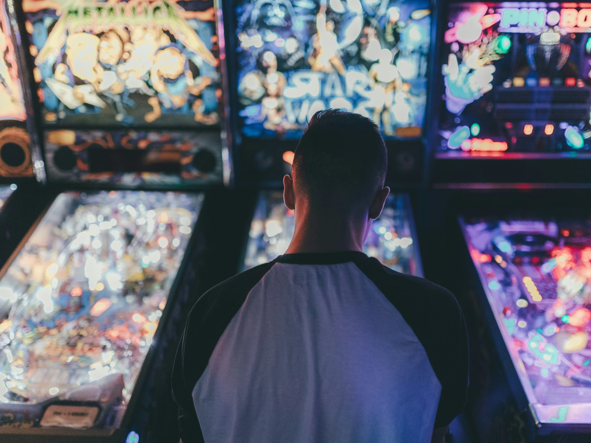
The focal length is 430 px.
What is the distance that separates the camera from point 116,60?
216 cm

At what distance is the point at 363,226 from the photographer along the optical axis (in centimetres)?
101

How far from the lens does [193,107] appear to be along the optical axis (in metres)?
2.20

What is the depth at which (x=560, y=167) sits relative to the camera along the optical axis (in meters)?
2.07

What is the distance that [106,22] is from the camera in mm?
2114

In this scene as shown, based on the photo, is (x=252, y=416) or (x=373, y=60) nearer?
(x=252, y=416)

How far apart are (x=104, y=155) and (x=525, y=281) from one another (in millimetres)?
2159

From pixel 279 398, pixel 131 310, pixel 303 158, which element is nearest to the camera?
pixel 279 398

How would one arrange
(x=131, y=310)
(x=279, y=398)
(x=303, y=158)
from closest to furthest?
(x=279, y=398) → (x=303, y=158) → (x=131, y=310)

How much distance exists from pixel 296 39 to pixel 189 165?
2.71 ft

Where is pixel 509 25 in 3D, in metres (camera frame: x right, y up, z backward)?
(1.00, 0.91, -1.96)

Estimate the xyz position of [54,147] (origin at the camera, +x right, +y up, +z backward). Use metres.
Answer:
(-1.23, 0.38, -2.28)

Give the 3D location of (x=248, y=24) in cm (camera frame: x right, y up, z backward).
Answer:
(-22, 94, -208)

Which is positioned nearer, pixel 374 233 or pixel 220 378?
pixel 220 378

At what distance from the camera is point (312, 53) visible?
2.10 meters

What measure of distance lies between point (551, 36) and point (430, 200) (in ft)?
3.19

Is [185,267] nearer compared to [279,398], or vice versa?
[279,398]

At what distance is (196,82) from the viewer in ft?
7.09

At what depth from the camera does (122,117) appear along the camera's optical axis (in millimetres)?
2228

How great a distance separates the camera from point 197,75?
2152mm

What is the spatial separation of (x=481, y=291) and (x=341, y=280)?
4.03ft

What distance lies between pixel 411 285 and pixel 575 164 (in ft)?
5.47

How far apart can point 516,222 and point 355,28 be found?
129cm
